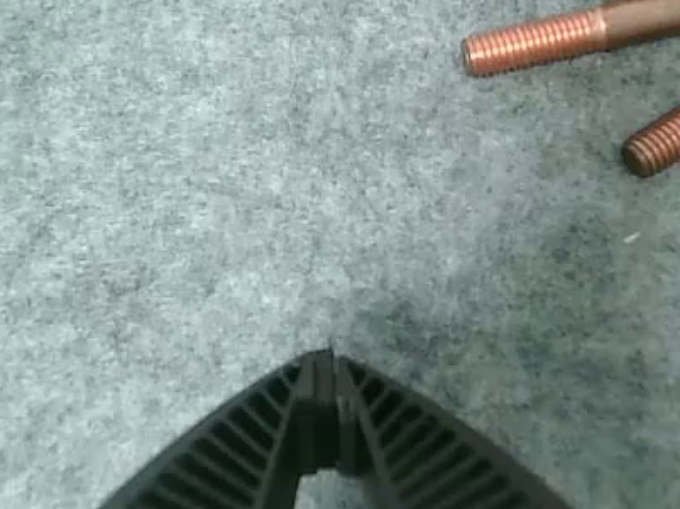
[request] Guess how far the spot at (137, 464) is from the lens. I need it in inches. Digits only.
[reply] 6.0
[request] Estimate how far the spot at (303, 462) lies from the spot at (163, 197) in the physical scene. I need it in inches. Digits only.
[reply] 2.9
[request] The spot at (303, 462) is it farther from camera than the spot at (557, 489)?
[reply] no
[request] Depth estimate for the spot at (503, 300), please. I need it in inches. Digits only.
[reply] 6.1
